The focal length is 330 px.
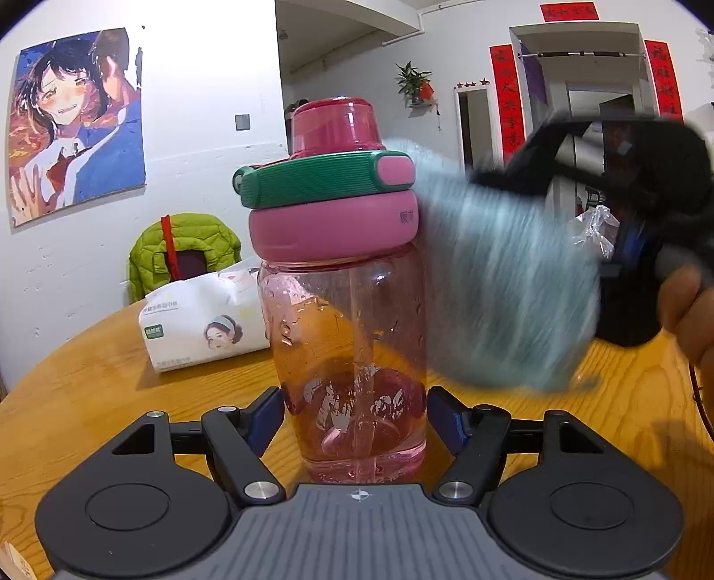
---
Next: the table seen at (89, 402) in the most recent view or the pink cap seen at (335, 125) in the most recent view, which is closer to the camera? pink cap
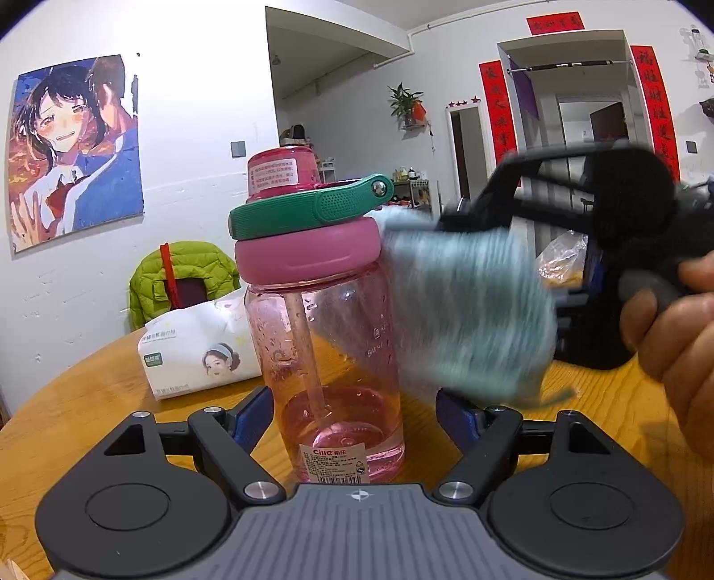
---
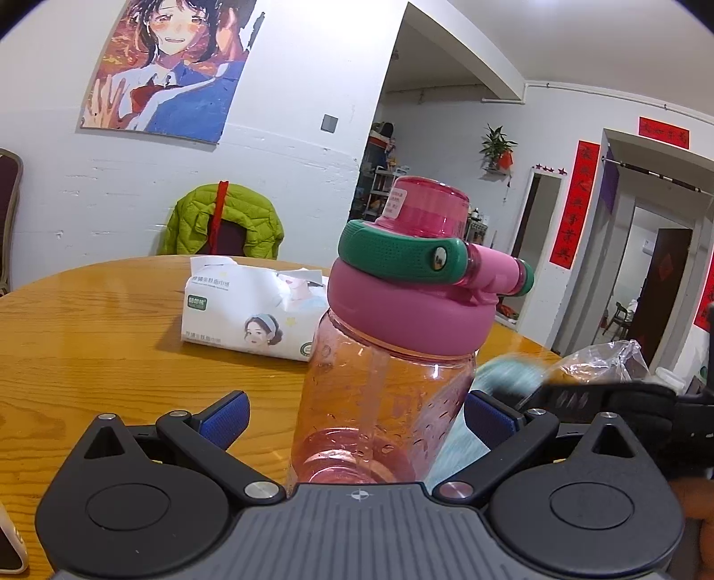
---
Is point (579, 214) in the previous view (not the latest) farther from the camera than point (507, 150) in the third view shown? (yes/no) no
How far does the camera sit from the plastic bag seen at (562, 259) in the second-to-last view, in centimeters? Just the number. 37.4
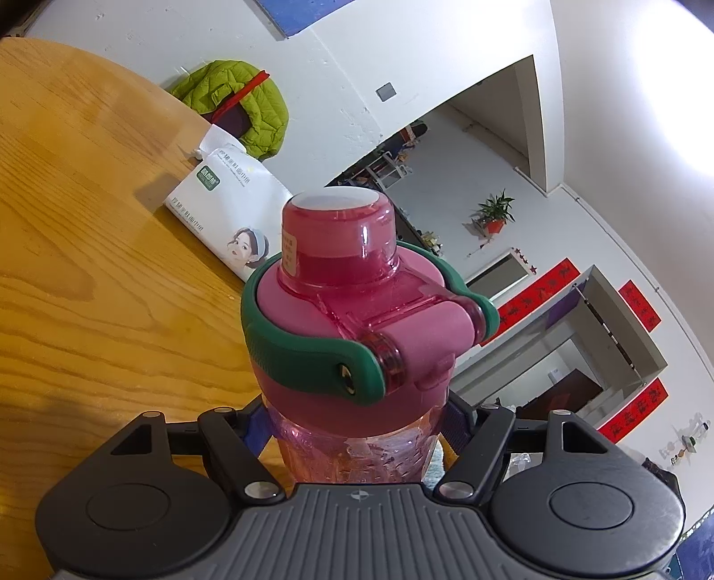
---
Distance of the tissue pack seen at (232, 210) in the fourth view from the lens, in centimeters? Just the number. 26.1
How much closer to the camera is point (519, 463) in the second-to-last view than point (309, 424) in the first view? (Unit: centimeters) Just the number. 5.6
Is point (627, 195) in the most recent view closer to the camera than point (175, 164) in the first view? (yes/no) no
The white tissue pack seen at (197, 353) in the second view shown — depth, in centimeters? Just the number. 30.6
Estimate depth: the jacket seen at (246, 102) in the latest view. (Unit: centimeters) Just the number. 107.7
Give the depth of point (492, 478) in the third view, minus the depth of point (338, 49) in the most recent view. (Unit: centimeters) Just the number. -112.2
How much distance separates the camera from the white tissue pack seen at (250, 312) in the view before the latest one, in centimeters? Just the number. 32.2
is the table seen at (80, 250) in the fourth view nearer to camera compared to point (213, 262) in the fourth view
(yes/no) yes
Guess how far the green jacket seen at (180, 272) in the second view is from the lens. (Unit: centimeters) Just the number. 127.6
